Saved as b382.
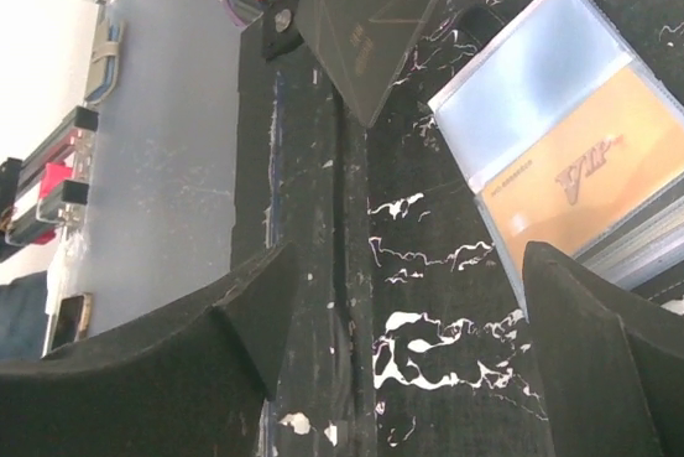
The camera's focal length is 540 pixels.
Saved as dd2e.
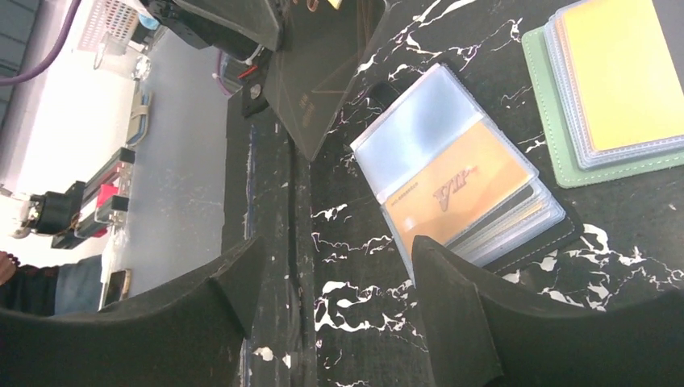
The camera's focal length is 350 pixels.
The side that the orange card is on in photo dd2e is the right.
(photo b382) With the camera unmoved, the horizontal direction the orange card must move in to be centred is left.
